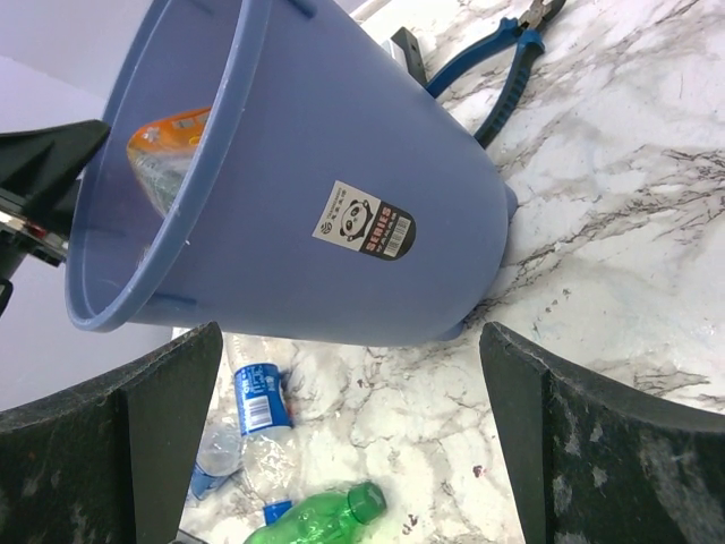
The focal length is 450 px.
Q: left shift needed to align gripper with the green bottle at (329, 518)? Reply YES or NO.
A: YES
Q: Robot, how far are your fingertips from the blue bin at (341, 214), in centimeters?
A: about 9.0 centimeters
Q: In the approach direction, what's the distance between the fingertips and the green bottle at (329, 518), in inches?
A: about 0.3 inches
